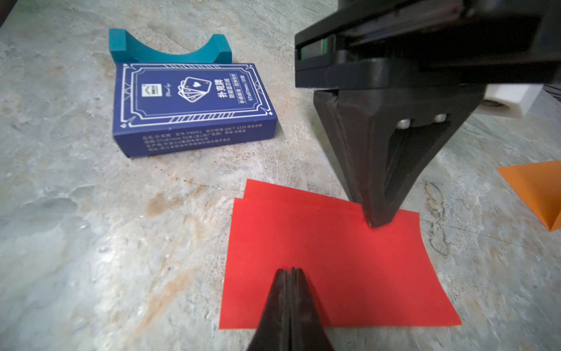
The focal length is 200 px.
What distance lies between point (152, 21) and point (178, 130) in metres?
0.157

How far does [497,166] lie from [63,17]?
1.361 ft

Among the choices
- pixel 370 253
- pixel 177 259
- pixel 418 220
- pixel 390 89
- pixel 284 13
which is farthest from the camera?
pixel 284 13

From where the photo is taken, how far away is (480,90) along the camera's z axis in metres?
0.083

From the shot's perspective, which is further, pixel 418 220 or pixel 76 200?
pixel 418 220

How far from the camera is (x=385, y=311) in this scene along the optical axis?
0.101 m

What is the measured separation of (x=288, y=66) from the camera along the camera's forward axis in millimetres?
205

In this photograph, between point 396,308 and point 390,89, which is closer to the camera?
point 390,89

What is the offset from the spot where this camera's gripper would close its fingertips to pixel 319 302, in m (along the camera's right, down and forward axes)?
(0.016, 0.008, 0.001)

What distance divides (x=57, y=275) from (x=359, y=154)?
14.0cm

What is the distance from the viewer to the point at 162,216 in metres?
0.104

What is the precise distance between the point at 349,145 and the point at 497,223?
0.156 m

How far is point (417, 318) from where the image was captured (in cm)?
10.3

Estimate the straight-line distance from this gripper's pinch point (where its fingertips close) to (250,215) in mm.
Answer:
39

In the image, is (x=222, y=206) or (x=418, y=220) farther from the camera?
(x=418, y=220)

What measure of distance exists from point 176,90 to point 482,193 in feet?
0.819

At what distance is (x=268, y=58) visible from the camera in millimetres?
205

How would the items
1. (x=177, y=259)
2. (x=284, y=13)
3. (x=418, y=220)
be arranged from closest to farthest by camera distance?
(x=177, y=259) < (x=418, y=220) < (x=284, y=13)

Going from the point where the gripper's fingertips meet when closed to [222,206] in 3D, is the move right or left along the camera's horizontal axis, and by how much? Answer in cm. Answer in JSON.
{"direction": "left", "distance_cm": 3.7}

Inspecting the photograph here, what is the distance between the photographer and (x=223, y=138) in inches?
5.06

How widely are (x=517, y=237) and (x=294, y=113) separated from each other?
19.5 cm

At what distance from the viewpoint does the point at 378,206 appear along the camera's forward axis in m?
0.109

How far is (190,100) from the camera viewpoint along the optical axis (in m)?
0.122

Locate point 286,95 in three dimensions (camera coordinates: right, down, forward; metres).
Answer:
(0.001, -0.066, 0.179)

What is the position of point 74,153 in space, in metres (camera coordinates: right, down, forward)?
(-0.118, -0.010, 0.110)

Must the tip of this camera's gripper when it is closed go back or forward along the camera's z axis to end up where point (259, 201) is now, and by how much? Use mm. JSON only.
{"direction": "forward", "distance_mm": 23}

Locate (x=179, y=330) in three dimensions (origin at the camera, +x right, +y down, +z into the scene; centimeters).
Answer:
(-4.5, 6.1, 8.2)
